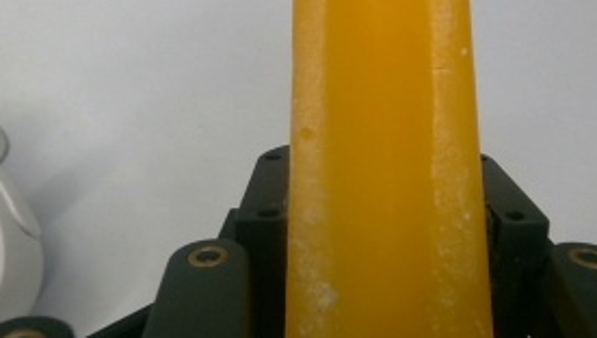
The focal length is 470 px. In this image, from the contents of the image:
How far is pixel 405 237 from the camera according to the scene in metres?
0.07

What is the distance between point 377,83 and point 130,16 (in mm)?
217

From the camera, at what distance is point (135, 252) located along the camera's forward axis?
21.8 cm

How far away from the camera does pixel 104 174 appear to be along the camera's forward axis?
0.23m

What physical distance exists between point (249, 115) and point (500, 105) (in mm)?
126

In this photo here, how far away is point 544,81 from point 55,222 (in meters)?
0.25

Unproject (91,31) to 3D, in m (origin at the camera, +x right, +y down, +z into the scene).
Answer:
(-0.108, -0.072, 0.259)

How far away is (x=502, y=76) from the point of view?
234mm

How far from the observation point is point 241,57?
0.815 ft

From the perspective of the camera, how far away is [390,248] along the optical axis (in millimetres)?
73

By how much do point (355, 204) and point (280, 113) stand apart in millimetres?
165

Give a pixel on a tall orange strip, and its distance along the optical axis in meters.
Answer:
(383, 217), 0.075 meters

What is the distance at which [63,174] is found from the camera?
23.2cm

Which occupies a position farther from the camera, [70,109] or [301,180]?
[70,109]

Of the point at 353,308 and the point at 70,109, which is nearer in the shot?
the point at 353,308

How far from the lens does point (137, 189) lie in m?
0.23

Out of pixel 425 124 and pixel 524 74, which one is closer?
pixel 425 124

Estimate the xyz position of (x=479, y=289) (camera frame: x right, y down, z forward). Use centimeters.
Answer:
(2.8, 1.9, 7.0)
